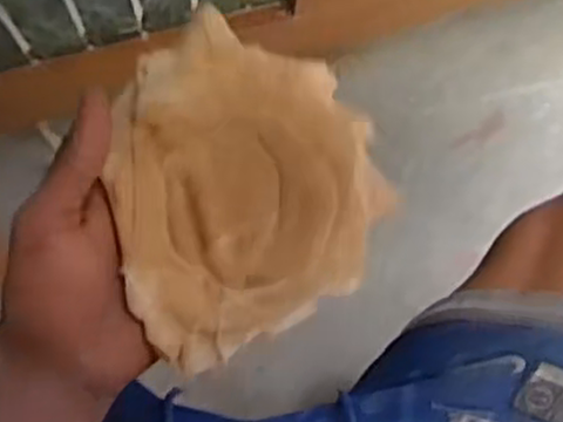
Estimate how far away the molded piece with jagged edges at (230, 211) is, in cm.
42.7
